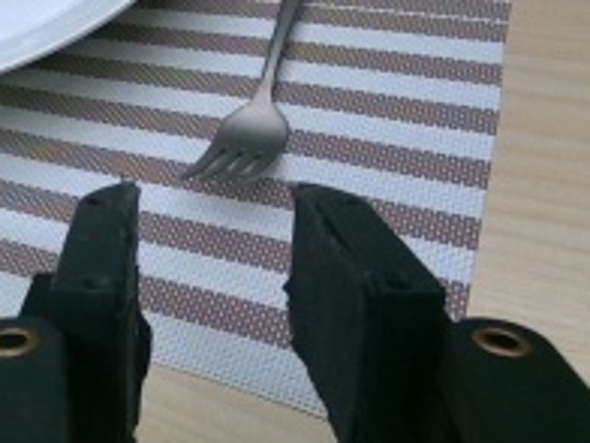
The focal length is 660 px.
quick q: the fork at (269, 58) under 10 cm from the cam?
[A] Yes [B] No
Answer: B
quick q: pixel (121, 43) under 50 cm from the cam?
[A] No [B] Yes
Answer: B
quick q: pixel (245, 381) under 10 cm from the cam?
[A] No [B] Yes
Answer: A
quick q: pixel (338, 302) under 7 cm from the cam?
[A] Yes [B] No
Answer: B
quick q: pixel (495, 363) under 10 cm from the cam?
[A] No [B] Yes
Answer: B
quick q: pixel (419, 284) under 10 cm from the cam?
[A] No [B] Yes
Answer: B
